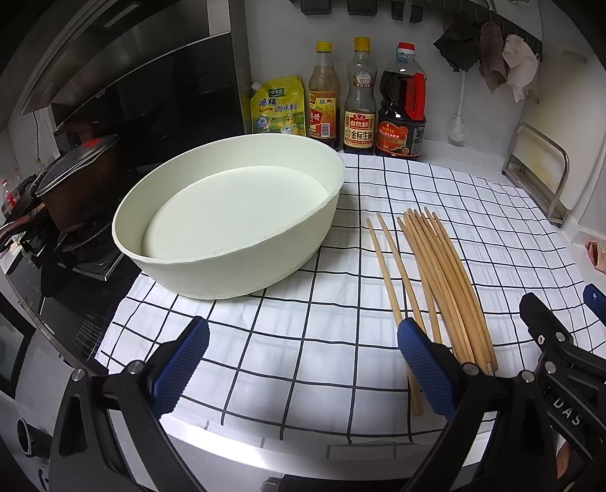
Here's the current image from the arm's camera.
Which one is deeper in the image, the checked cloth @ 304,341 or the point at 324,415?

the checked cloth @ 304,341

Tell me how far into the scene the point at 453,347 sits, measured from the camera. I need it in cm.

16.9 centimetres

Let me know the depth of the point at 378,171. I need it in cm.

38.9 centimetres

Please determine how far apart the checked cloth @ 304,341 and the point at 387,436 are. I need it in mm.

108 millimetres

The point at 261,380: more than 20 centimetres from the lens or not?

no

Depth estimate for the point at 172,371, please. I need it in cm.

6.7 centimetres

